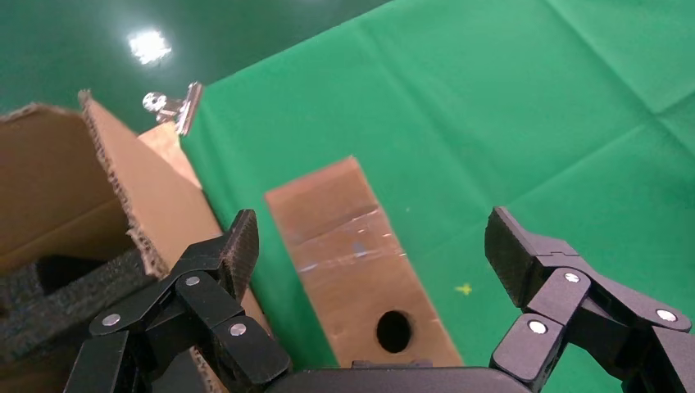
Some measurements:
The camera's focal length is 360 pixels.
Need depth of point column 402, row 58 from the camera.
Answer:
Around 45.5 cm.
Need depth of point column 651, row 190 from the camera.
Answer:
Around 43.2 cm.
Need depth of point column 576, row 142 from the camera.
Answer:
Around 44.2 cm.
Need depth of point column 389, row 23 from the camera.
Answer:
Around 46.4 cm.
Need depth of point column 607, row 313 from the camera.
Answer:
Around 9.8 cm.
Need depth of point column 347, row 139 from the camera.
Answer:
Around 42.8 cm.
